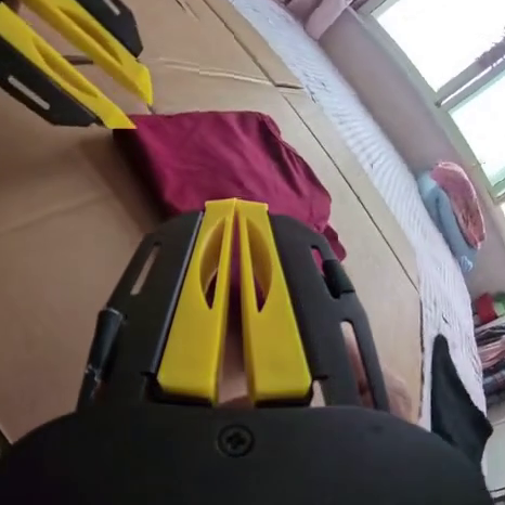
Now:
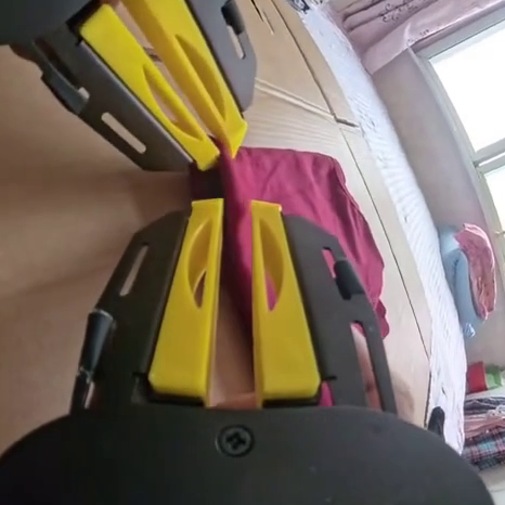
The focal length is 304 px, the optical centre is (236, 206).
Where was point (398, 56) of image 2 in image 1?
[339, 17]
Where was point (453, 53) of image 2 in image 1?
[393, 3]
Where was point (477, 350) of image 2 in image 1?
[479, 281]
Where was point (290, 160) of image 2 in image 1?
[213, 118]
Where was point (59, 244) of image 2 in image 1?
[21, 208]
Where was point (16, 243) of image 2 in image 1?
out of view
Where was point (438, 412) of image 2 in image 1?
[440, 339]
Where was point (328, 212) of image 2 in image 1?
[261, 158]
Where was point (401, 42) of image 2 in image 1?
[339, 3]
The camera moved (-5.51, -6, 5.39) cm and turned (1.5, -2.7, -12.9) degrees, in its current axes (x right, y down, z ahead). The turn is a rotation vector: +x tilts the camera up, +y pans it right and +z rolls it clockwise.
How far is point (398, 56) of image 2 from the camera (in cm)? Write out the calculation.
In image 1: (339, 17)
Lens distortion: too large to triangulate
Depth ≈ 265.3 cm
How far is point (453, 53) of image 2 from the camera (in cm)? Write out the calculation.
In image 1: (393, 3)
Lens distortion: too large to triangulate
Depth ≈ 257.8 cm
